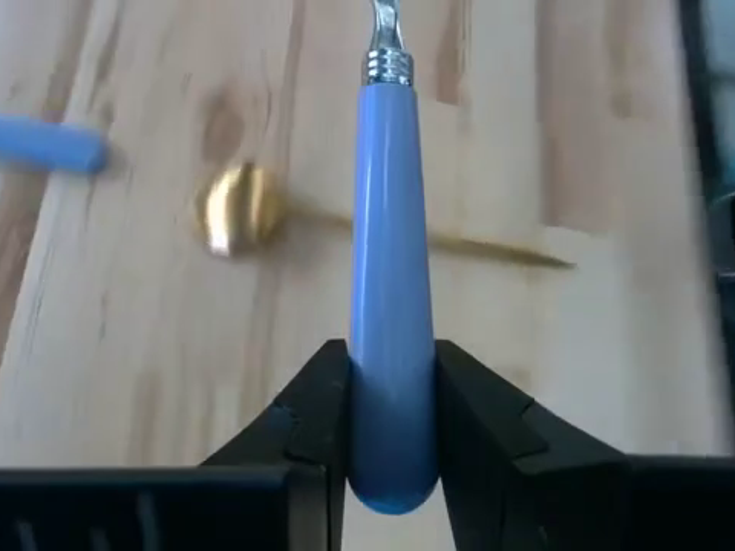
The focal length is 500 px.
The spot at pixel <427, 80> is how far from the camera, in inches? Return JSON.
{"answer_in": 9.8}
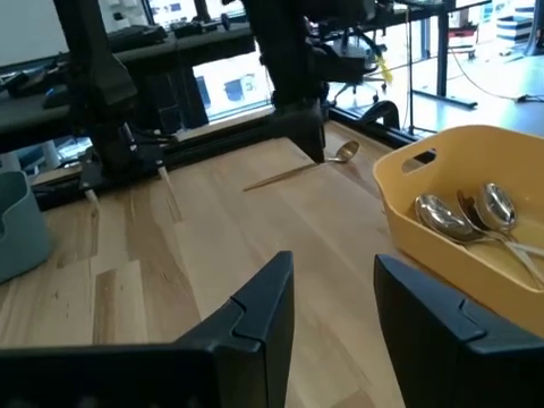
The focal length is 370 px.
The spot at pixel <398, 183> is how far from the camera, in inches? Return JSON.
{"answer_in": 13.3}
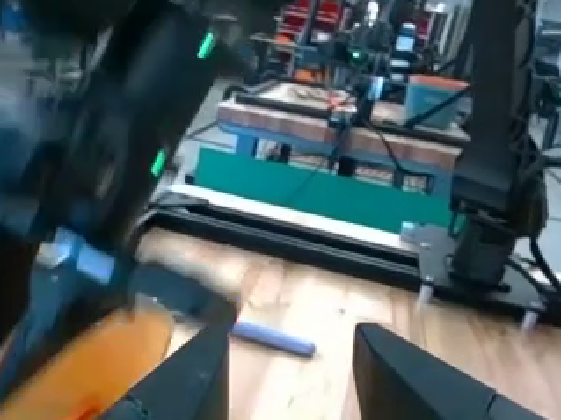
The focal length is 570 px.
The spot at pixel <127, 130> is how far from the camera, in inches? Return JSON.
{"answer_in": 9.6}
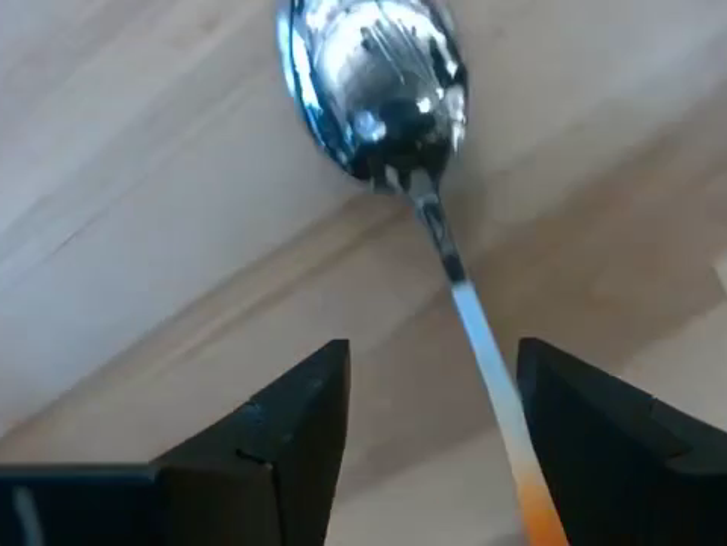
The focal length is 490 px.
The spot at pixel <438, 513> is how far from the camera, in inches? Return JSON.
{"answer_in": 5.1}
